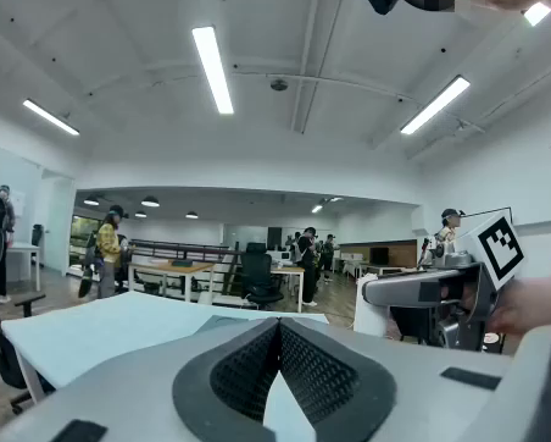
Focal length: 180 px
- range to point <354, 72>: 83.1 inches
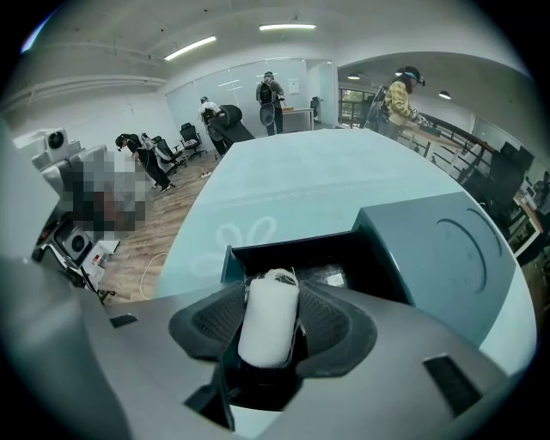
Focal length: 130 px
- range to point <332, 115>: 142.7 inches
